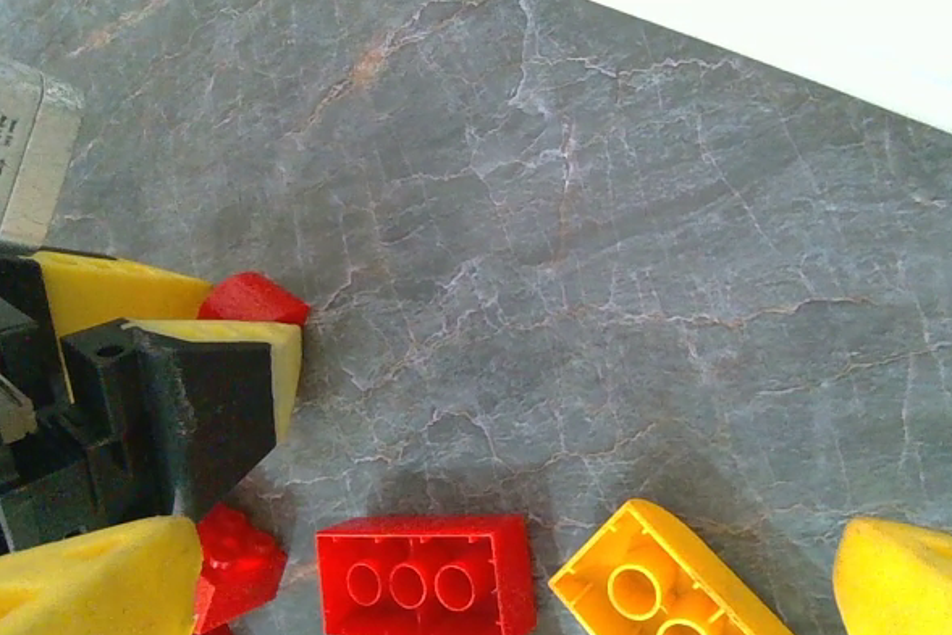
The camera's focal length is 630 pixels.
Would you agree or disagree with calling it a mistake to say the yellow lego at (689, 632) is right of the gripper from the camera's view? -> disagree
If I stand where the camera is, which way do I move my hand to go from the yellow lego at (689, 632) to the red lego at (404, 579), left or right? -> left
